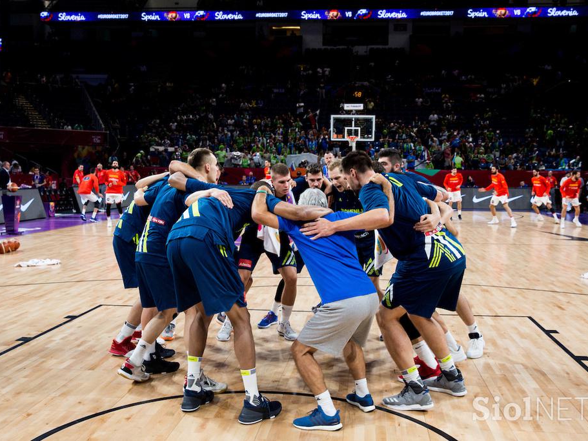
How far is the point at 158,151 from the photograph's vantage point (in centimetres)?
2896

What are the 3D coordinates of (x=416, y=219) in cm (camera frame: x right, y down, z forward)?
(97, -1, 430)

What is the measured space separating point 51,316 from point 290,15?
117 feet

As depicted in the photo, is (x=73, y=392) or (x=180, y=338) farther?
(x=180, y=338)

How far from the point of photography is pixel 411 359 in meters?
4.22

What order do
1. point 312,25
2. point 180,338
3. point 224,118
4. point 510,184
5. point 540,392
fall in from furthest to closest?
point 312,25
point 224,118
point 510,184
point 180,338
point 540,392

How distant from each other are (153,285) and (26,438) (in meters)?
1.45

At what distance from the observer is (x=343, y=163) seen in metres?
4.26

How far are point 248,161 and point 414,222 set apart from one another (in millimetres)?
22554

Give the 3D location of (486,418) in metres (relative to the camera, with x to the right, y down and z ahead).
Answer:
(1.41, 1.44, 3.97)

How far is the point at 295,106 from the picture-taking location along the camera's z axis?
33786mm

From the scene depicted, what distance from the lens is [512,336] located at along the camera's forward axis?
6022mm

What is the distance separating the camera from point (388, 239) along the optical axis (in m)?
4.44

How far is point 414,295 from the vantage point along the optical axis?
4.28m

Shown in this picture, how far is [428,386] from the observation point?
14.9 ft

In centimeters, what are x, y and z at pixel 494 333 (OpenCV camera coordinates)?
(225, 127, 613)

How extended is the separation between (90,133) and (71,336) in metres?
25.6

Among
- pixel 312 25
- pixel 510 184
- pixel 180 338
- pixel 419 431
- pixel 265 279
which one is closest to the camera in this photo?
pixel 419 431

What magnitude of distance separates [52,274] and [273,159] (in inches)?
665

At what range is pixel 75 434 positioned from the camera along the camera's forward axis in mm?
3669

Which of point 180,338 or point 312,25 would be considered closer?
point 180,338

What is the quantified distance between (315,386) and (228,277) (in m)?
1.00

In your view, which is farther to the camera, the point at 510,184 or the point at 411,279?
the point at 510,184
